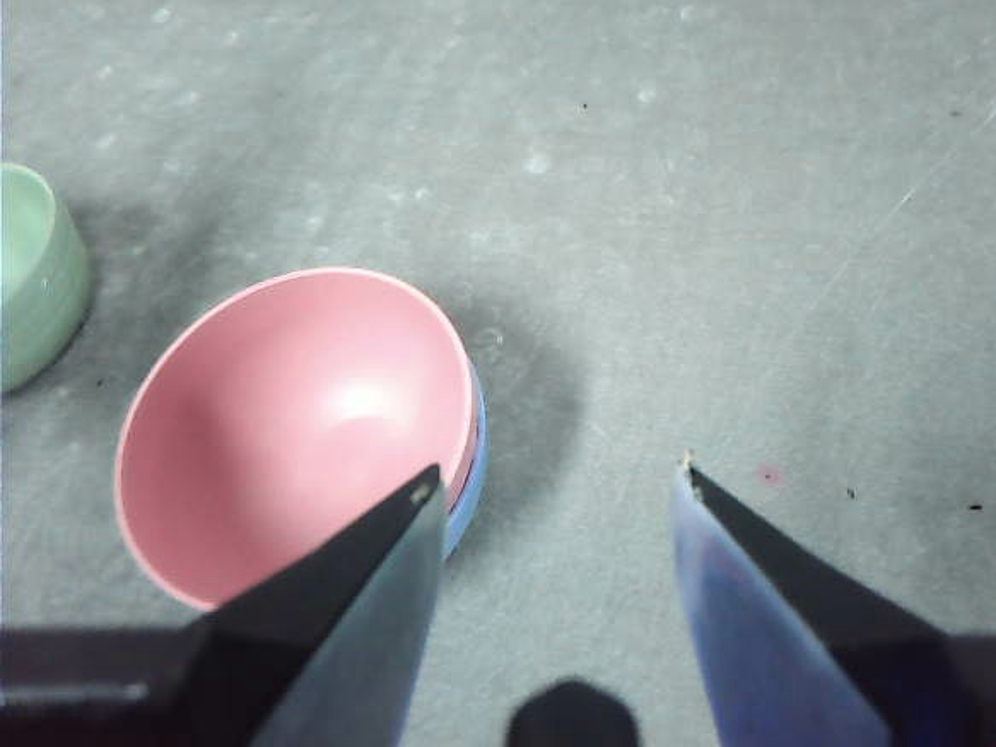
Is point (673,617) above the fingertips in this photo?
No.
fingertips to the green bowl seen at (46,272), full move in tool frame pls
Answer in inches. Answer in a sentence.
Go 10.2 inches to the left, 1.6 inches down and 10.4 inches forward.
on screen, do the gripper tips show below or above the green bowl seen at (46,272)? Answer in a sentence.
In the photo, the gripper tips are below the green bowl seen at (46,272).
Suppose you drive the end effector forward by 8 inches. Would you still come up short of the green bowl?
Yes
